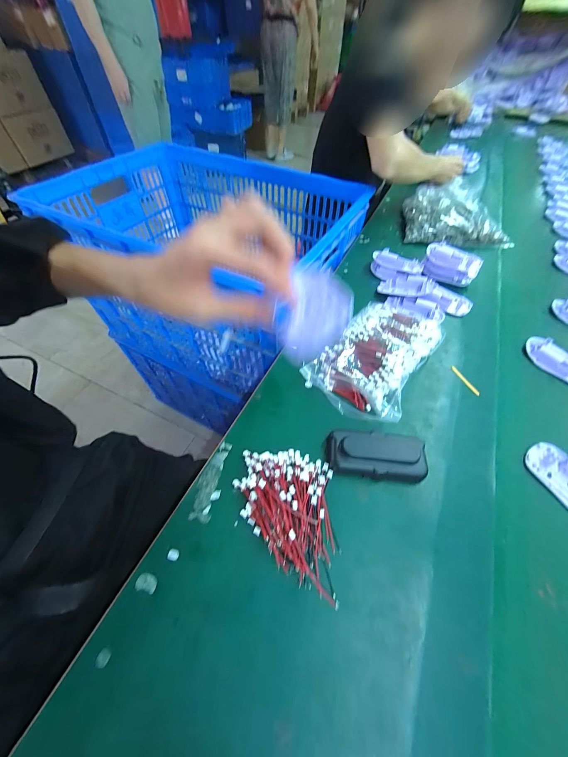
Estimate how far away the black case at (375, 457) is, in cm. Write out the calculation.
Opposite edges: (324, 452), (427, 461)
Real span ≈ 11.8 cm
Span in pixels = sqrt((427 - 324)^2 + (461 - 452)^2) = 103 px
Focal length ≈ 270 px
Distance from the camera = focal length * real span / span in pixels = 270 * 11.8 / 103 = 30.9 cm
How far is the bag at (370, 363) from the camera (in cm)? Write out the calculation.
Opposite edges: (403, 308), (346, 415)
Real span ≈ 17.5 cm
Span in pixels = sqrt((403 - 346)^2 + (415 - 308)^2) = 121 px
Distance from the camera = focal length * real span / span in pixels = 270 * 17.5 / 121 = 39.0 cm
